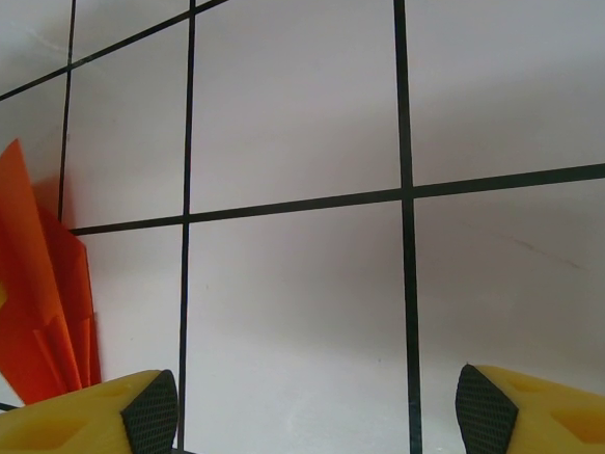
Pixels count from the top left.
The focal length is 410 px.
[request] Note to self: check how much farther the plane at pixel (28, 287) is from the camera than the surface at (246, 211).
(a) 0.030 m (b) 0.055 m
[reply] b
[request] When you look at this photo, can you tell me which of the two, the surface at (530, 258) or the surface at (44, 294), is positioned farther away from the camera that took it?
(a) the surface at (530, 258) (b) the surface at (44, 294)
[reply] b
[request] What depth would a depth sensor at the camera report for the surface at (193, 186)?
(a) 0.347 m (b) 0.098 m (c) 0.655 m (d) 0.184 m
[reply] d
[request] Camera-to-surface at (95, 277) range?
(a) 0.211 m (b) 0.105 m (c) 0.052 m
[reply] a
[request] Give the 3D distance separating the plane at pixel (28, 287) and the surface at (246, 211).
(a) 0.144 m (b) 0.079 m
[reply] a
